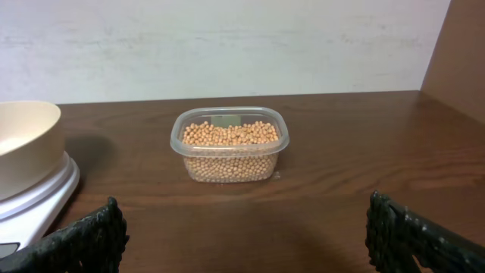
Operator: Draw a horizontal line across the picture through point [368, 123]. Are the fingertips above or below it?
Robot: below
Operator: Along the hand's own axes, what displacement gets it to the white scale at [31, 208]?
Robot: left by 24.2 cm / down by 12.3 cm / forward by 14.7 cm
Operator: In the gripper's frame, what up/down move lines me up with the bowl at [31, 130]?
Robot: down by 6.7 cm
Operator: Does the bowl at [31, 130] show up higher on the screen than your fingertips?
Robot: yes
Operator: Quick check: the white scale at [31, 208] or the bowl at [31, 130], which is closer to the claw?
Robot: the white scale
